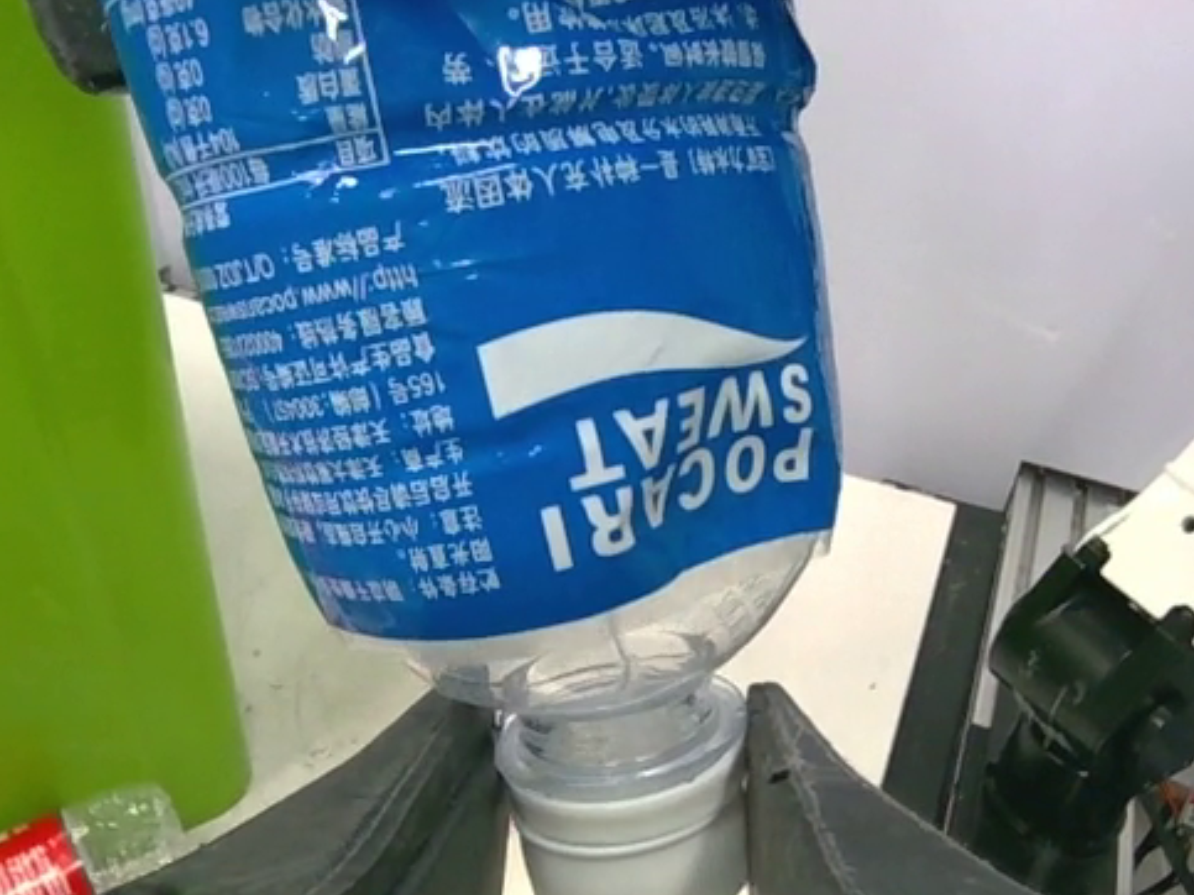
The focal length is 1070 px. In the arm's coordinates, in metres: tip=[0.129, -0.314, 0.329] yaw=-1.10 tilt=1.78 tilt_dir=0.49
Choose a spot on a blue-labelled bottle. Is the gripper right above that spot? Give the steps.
Blue-labelled bottle: pixel (535, 344)
Where the gripper would land: (622, 700)
Error right in the picture: about -0.010 m
Error up in the picture: about -0.024 m (measured in the arm's xy plane; from this camera angle, the point appears above the landing spot)
Picture right, in the arm's axes = (cos(yaw), sin(yaw)) = (cos(-1.10), sin(-1.10)) = (0.454, -0.891)
Picture up, in the arm's axes = (-sin(yaw), cos(yaw)) = (0.891, 0.454)
Move = error right * picture right + error up * picture up = -0.010 * (0.454, -0.891) + (-0.024) * (0.891, 0.454) = (-0.026, -0.002) m
Goal = tip + move = (0.129, -0.314) + (-0.026, -0.002) = (0.103, -0.316) m
Length of the move = sqrt((-0.026)^2 + (-0.002)^2) = 0.026 m
Lined up (within 0.02 m)? 0.026 >= 0.02, so no
